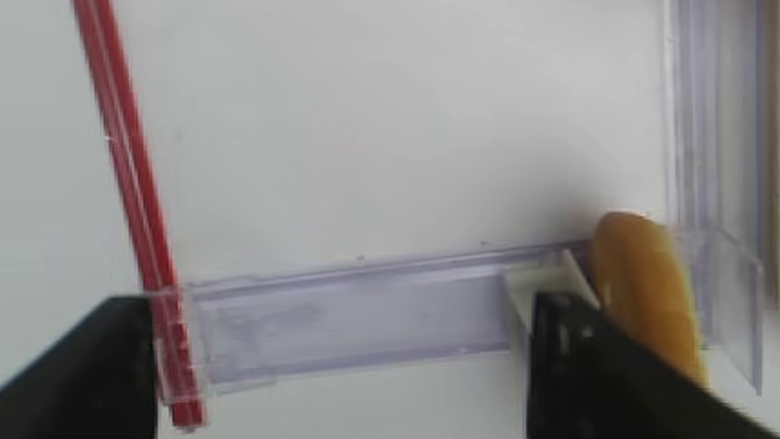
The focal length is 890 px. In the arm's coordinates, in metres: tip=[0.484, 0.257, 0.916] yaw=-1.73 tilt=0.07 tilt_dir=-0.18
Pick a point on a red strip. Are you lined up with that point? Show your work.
Red strip: pixel (109, 106)
Spot straight below the gripper: (335, 96)
Gap right in the picture ≈ -0.066 m
Gap up in the picture ≈ -0.003 m
Picture right, in the arm's axes = (cos(yaw), sin(yaw)) = (cos(-1.73), sin(-1.73)) = (-0.159, -0.987)
Picture up, in the arm's axes = (-sin(yaw), cos(yaw)) = (0.987, -0.159)
Move = gap right · picture right + gap up · picture up = -0.066 · (-0.159, -0.987) + (-0.003) · (0.987, -0.159) = (0.008, 0.066) m
New position = tip + move = (0.484, 0.257) + (0.008, 0.066) = (0.492, 0.323) m
Length of the move = √(0.008² + 0.066²) = 0.066 m
Lined up (within 0.02 m)? 0.066 ≥ 0.02, so no
